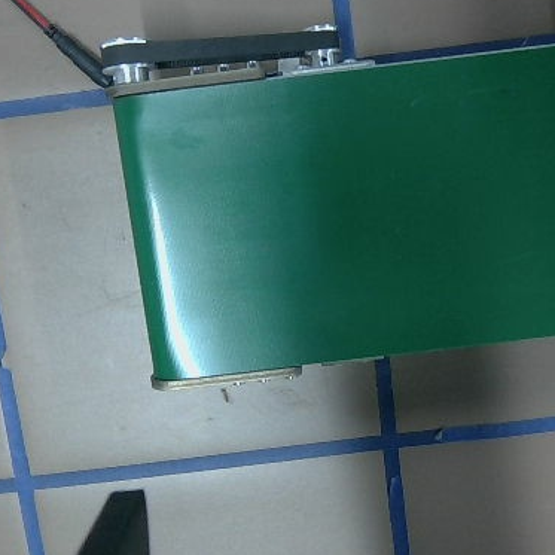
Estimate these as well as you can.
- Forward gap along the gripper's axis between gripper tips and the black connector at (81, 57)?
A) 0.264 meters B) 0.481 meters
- A
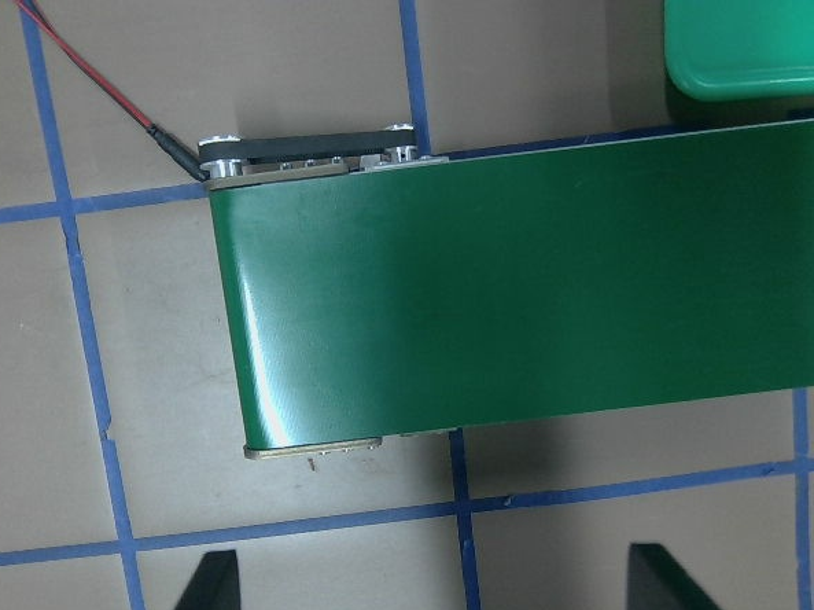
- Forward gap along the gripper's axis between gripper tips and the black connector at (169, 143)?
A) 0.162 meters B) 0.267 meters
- B
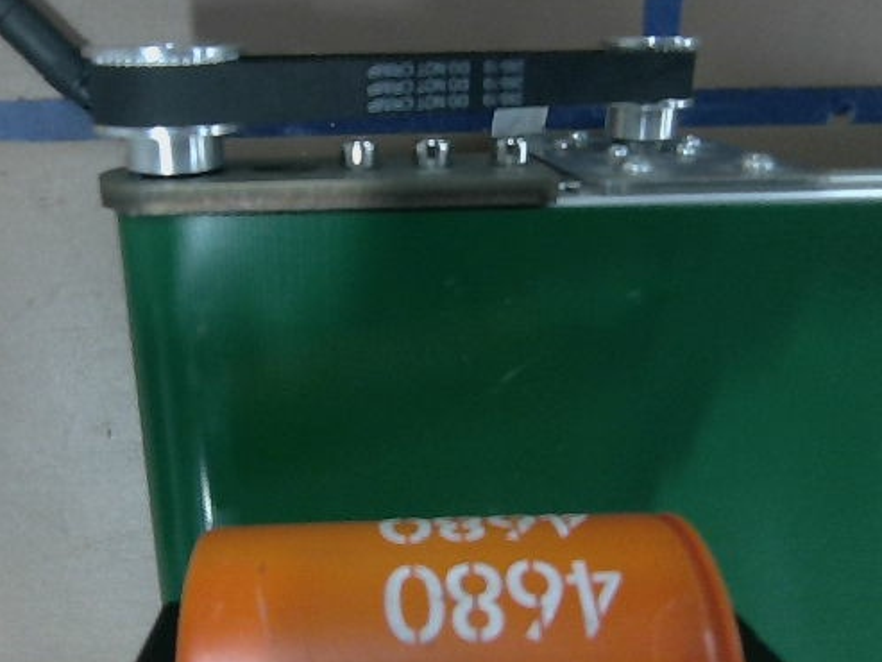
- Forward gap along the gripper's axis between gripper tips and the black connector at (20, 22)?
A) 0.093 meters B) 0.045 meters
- B
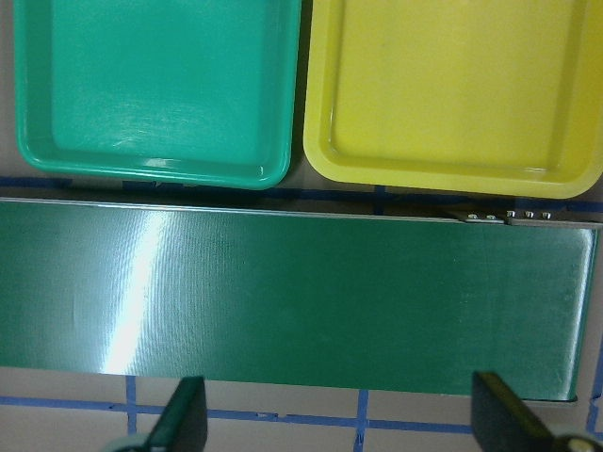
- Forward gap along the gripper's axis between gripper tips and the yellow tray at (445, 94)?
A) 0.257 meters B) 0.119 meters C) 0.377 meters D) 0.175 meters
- A
